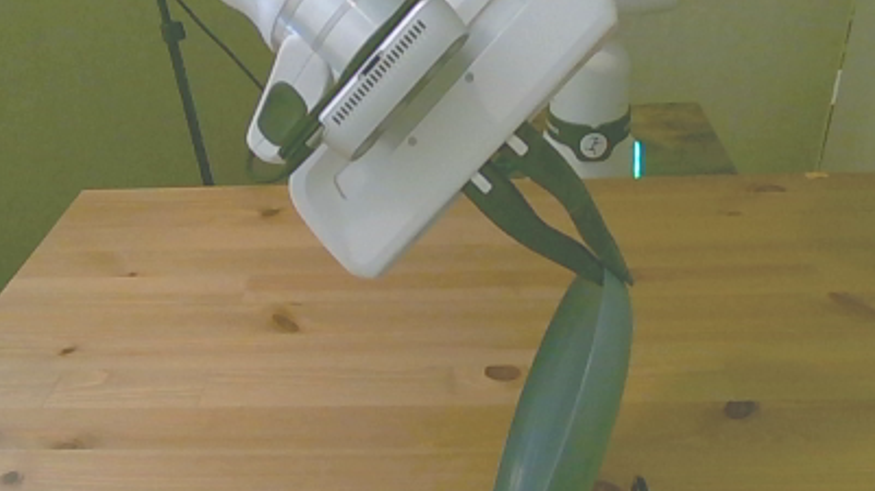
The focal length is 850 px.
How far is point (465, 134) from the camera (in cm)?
44.3
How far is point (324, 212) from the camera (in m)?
0.464
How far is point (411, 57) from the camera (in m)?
0.436
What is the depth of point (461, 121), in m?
0.442
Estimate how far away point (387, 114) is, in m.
0.453
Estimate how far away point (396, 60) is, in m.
0.432
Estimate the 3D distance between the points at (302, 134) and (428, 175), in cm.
7.1
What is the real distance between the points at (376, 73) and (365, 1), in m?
0.036
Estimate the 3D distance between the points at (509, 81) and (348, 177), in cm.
10.3
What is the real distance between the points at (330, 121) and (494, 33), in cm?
9.7
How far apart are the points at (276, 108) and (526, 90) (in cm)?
13.2
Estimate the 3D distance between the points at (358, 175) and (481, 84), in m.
0.083
